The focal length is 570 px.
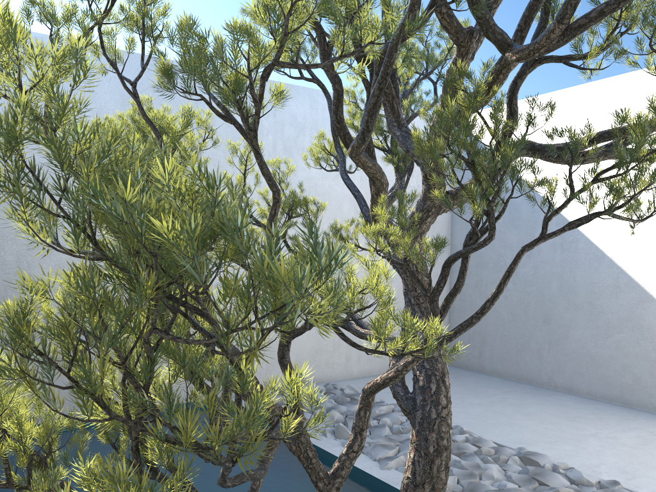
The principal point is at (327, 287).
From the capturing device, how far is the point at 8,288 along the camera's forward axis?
3.92 meters

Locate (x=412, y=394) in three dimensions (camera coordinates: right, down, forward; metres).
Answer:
(0.32, 0.41, 2.17)

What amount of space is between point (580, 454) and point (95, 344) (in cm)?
360

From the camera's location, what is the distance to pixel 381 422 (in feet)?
13.6

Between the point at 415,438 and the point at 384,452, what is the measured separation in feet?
4.74

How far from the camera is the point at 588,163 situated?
5.71 feet

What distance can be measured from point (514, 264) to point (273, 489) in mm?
2133

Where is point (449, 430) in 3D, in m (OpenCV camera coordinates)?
(0.45, 0.53, 2.10)

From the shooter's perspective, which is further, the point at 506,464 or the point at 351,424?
the point at 351,424

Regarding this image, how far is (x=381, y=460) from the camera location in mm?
3406

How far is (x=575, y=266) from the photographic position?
508 centimetres

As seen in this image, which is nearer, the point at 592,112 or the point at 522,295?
the point at 592,112

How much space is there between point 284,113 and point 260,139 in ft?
1.15

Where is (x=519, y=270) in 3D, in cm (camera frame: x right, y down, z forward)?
(188, -17, 557)

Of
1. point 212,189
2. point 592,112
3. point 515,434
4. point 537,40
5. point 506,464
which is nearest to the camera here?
point 212,189

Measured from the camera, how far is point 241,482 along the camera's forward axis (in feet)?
3.30

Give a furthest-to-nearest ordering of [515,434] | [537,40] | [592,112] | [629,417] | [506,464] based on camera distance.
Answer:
[592,112]
[629,417]
[515,434]
[506,464]
[537,40]

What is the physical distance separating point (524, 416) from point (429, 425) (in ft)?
8.72

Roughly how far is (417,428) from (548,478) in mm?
1425

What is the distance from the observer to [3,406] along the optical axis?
123 centimetres

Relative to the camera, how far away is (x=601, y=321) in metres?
4.89

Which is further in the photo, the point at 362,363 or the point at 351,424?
the point at 362,363

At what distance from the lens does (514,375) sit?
5.65 m
